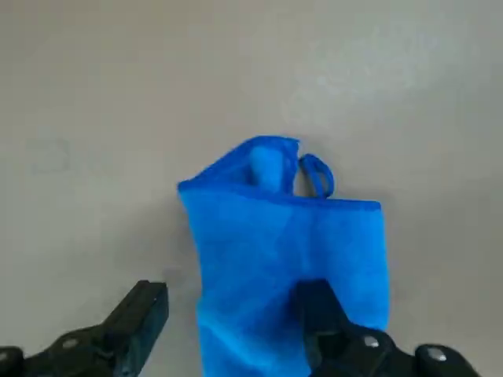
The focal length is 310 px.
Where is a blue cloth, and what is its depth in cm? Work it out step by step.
Position in the image: (287, 251)
Edges: (200, 267), (385, 243)
Size in pixels = √((385 - 200)² + (267 - 243)²) = 187 px
Physical size ≈ 9.2 cm
Distance from the camera = focal length × physical size / size in pixels = 310 × 9.2 / 187 = 15.3 cm
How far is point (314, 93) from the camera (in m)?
0.180
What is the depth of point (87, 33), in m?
0.188
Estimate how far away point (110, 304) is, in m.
0.203
